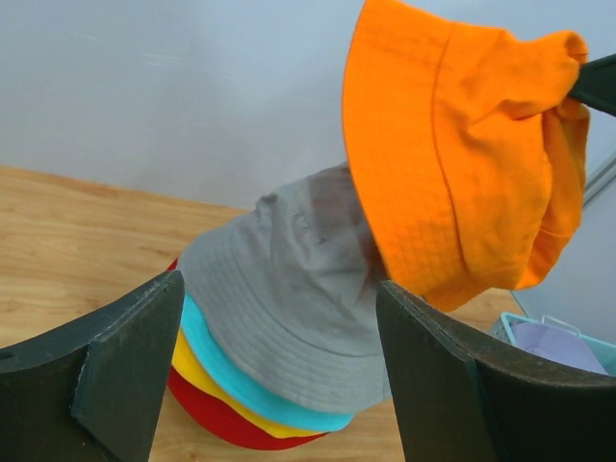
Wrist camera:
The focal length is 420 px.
> If a robot used the orange hat seen at <465, 129>'s position as its estimate of where the grey hat seen at <284, 269> is, which way would that estimate be off in the image, left or right?
right
> Which way, rightward or leftward in the camera's view, must the grey hat seen at <284, 269> be slid to knock into the orange hat seen at <465, 129>?
rightward
